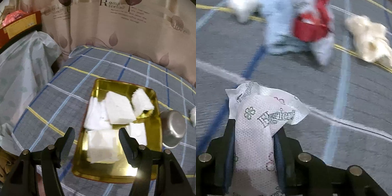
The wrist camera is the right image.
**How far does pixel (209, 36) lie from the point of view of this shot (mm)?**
about 190 millimetres

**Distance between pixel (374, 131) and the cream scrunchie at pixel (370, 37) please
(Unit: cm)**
about 11.8 centimetres

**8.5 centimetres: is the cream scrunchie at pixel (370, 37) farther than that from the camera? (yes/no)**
yes

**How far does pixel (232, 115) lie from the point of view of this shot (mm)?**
about 119 millimetres

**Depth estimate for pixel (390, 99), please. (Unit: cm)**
about 20.4 centimetres

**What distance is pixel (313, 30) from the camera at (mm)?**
about 163 millimetres

